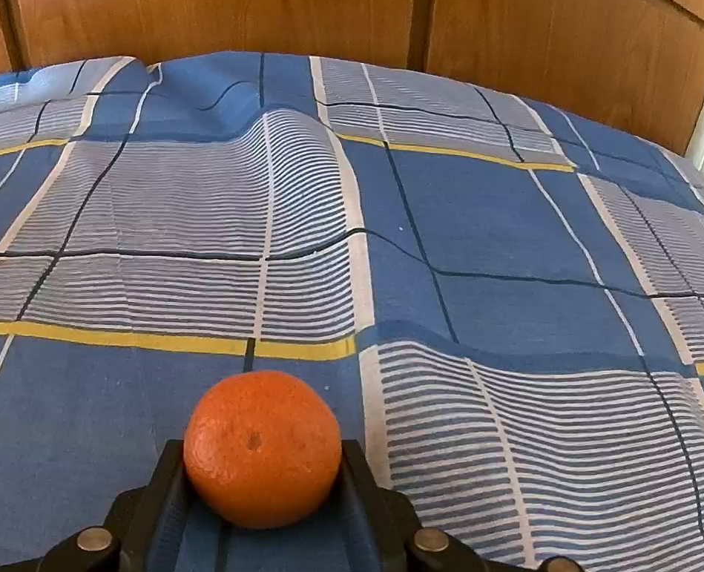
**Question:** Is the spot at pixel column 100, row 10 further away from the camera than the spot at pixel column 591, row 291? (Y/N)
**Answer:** Y

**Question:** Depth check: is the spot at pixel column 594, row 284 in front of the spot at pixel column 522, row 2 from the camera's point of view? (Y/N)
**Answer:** Y

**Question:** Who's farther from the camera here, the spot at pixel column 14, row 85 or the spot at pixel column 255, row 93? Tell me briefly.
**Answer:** The spot at pixel column 14, row 85, I'd say.

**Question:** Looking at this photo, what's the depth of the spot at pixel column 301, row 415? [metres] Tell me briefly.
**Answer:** 0.099 meters, roughly.

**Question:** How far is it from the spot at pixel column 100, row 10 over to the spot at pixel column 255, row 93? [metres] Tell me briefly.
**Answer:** Looks like 0.215 meters.

